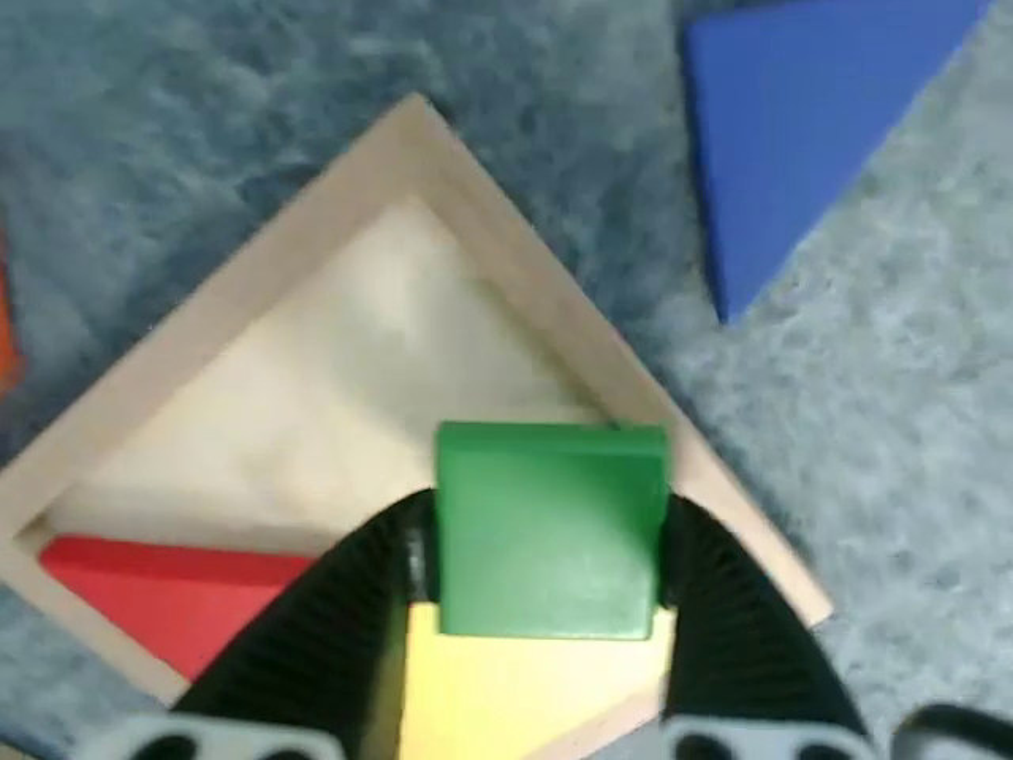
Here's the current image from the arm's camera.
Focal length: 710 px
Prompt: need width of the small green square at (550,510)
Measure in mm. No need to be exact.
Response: approx. 35 mm

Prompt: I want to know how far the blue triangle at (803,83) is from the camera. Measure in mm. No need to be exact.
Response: approx. 105 mm

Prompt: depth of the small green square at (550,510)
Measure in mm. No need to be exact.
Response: approx. 112 mm

